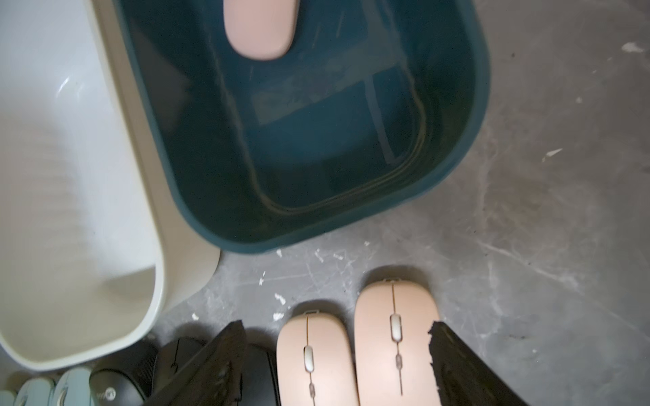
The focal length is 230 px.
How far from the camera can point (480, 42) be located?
3.63 inches

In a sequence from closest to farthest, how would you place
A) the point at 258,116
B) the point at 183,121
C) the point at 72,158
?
the point at 183,121
the point at 258,116
the point at 72,158

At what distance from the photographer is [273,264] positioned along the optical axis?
0.19 metres

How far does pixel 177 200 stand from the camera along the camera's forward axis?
121 mm

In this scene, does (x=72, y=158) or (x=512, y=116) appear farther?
(x=72, y=158)

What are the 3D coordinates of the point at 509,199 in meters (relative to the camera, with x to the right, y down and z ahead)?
(0.118, -0.003, 0.150)

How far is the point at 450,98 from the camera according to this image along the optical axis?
0.388 feet

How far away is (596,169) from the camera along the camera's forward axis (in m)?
0.14

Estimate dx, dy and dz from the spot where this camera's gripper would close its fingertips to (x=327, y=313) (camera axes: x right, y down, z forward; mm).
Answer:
(-2, 28, 81)

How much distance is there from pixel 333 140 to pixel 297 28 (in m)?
0.08

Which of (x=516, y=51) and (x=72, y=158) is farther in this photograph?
(x=72, y=158)

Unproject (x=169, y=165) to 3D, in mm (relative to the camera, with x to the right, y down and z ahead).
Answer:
(-86, -19, 122)

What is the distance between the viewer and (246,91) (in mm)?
177

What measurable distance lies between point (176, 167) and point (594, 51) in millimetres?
256

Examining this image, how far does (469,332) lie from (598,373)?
7.6 centimetres

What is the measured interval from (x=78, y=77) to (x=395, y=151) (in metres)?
0.30

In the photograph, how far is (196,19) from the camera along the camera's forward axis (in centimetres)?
18.0

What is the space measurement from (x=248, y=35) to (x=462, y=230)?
0.19 meters

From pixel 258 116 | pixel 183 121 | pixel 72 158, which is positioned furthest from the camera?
pixel 72 158

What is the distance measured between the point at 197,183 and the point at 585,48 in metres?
0.25

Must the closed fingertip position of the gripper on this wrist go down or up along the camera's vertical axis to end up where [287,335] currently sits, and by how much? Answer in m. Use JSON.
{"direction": "down", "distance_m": 0.039}

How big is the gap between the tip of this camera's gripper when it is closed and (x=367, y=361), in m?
0.08

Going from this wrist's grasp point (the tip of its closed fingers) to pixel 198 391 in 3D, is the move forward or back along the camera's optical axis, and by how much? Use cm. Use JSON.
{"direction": "back", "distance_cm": 2.5}

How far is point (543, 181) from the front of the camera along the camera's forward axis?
146 mm

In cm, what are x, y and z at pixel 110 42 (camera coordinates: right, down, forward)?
(-13.1, -9.0, 13.6)

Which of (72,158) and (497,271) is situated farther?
(72,158)

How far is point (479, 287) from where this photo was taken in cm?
15.6
